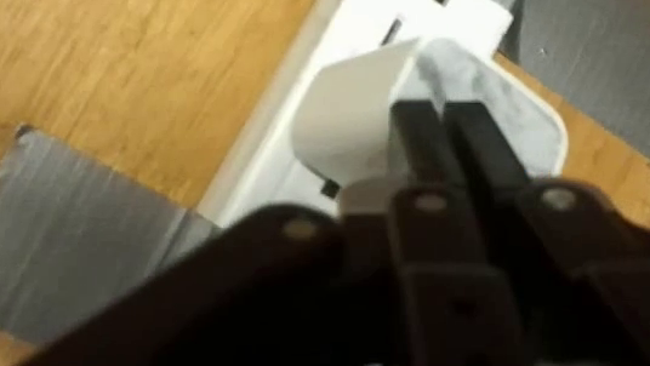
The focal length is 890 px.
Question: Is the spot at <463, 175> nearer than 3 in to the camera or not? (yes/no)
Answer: No.

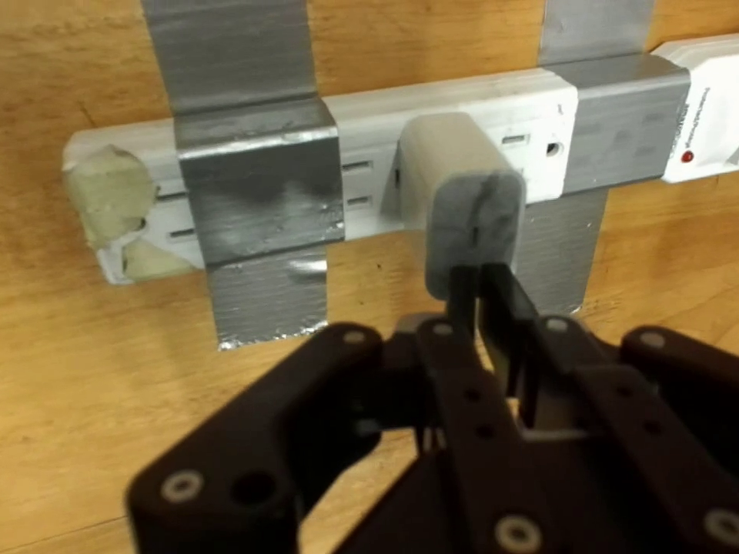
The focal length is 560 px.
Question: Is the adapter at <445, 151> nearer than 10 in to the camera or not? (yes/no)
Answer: Yes.

